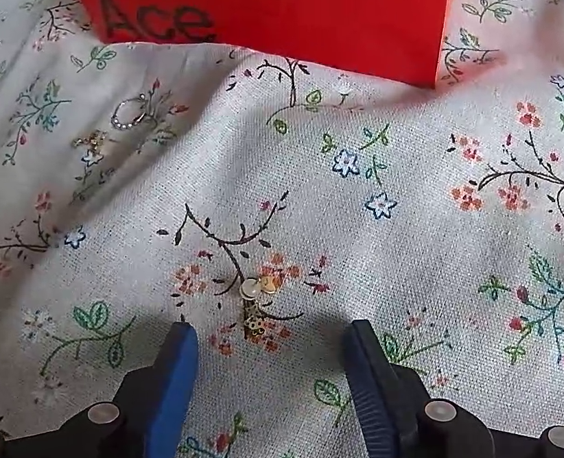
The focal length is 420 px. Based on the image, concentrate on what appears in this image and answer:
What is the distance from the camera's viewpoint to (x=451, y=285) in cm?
12.4

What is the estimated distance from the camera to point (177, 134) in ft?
0.487

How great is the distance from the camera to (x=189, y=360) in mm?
108

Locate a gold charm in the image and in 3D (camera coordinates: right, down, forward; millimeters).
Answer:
(92, 142), at (-84, -38, 171)

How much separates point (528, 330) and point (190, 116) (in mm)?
138

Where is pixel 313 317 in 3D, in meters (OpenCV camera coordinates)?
(0.009, 0.026, 0.121)

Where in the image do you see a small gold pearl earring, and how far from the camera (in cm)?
[257, 299], 12.6 cm

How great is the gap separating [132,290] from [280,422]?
0.202ft

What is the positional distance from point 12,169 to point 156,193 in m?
0.095

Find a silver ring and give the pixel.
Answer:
(132, 116)

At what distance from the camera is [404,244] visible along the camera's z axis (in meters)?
0.131

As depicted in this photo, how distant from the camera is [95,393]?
4.38 inches

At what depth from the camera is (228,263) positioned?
0.436 feet

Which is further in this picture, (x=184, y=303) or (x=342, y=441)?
(x=184, y=303)

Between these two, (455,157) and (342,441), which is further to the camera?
(455,157)

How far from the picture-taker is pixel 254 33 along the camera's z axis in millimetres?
166

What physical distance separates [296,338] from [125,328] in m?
0.053

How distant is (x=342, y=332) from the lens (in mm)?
118

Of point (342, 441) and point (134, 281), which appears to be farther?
point (134, 281)

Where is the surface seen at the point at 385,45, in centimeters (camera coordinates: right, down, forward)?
(4.0, -7.0, 14.8)
